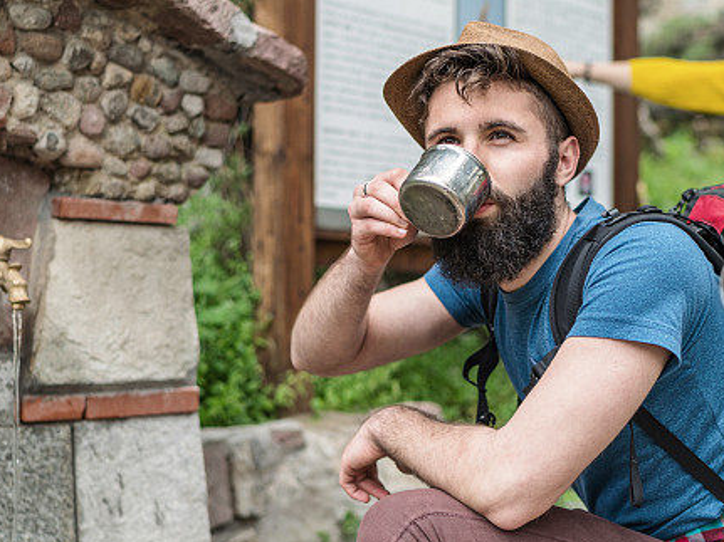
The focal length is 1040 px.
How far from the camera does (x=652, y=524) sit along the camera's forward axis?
2.24 metres

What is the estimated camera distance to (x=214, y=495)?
4018 mm

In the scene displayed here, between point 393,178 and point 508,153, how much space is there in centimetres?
26

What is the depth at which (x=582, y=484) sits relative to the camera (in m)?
2.42

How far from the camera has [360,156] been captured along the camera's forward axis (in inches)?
184

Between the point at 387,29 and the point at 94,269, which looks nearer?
the point at 94,269

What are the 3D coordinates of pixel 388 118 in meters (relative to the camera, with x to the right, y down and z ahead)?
(0.13, -0.70, 4.78)

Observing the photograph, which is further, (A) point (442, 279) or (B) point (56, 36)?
(B) point (56, 36)

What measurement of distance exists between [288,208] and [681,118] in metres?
7.70

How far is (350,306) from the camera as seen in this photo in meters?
2.55

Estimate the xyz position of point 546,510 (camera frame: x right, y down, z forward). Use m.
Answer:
(0.38, 0.49, 2.12)

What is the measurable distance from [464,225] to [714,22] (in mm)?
10104

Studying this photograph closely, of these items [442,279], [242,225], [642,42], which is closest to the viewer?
[442,279]

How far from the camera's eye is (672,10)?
40.5 feet

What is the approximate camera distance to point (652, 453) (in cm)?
219

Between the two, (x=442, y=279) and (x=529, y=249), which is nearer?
(x=529, y=249)

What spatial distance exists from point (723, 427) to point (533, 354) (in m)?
0.44

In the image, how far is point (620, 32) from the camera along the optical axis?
5.96m

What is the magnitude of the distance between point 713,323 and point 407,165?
282 centimetres

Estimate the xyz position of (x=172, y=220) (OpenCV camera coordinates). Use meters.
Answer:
(-0.63, -0.17, 3.50)

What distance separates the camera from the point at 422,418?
89.4 inches

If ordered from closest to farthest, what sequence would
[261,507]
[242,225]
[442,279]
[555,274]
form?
[555,274] → [442,279] → [261,507] → [242,225]

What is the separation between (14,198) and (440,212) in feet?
5.66
